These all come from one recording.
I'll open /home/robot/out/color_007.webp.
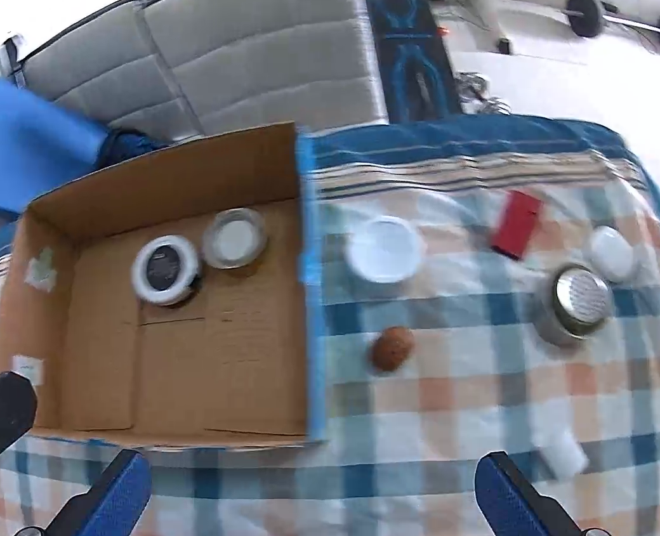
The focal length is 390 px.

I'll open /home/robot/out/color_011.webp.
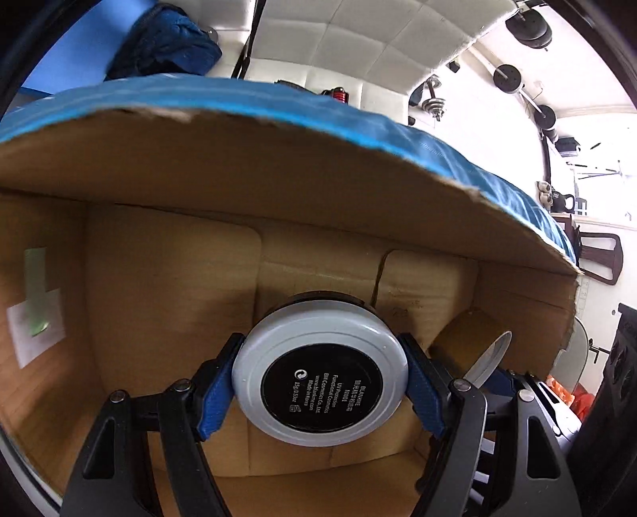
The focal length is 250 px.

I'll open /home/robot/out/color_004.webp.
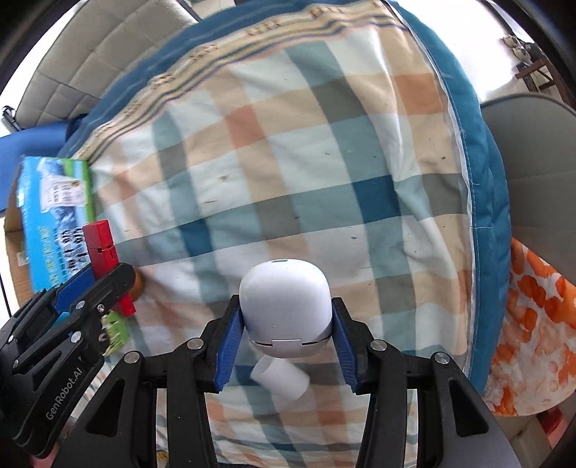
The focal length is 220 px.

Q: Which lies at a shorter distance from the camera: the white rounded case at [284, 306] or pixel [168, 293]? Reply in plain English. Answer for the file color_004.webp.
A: The white rounded case at [284, 306] sits closer.
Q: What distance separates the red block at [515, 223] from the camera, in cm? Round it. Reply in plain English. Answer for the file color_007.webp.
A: Around 34 centimeters.
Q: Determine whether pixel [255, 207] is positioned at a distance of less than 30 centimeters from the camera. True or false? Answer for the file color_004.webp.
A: True.
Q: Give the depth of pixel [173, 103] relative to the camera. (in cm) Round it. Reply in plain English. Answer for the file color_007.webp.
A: It's roughly 77 centimeters from the lens.
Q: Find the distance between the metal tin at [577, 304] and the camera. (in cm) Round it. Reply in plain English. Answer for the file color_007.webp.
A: It's about 27 centimeters away.
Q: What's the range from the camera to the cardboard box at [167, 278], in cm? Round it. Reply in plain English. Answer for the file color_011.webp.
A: Close to 11 centimeters.
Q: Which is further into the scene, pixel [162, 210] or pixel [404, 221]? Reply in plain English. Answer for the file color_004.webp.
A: Farther: pixel [162, 210]
